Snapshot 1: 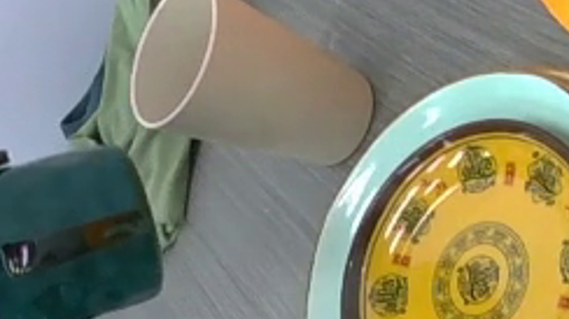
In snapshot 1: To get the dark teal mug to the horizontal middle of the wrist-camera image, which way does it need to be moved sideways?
Right.
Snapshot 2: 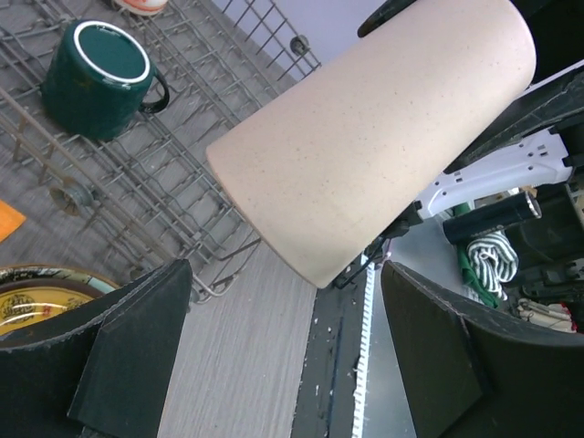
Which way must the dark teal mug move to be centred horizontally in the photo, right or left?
Right.
